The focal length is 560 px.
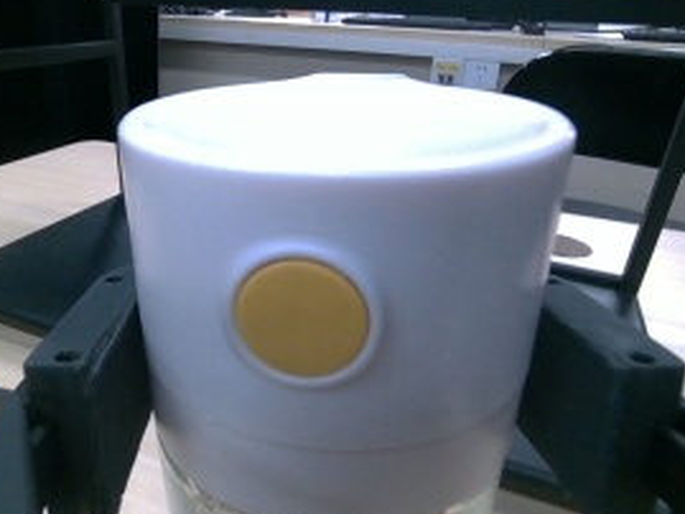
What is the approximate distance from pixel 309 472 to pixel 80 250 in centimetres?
34.3

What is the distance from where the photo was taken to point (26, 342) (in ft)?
0.927

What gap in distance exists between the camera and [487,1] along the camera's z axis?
29.7 centimetres

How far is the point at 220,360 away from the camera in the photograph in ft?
0.218

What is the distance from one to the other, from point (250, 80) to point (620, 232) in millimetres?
1405

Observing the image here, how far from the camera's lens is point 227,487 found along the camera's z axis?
0.242 feet

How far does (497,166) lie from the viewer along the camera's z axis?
2.41 inches

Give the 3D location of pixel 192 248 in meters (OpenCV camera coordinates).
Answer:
(-0.017, -0.001, 0.063)

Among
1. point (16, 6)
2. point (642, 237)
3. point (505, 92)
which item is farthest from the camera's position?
point (16, 6)

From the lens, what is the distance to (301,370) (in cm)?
6.4

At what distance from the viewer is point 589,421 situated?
0.258 ft

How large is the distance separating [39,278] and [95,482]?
29.5 centimetres

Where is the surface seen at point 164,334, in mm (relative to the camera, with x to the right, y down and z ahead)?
(-24, 10, 72)

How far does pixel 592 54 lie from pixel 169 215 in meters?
0.935

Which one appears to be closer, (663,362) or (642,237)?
(663,362)

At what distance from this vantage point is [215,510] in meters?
0.077

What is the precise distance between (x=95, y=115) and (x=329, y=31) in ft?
2.322

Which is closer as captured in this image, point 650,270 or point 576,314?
point 576,314

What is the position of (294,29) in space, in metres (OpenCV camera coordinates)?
(-0.143, -0.660, 1.608)

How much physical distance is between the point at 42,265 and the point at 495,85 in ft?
4.562

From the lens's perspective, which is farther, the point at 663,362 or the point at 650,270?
the point at 650,270

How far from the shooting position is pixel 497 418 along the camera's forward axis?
0.260ft

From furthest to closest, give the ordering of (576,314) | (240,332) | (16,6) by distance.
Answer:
1. (16,6)
2. (576,314)
3. (240,332)
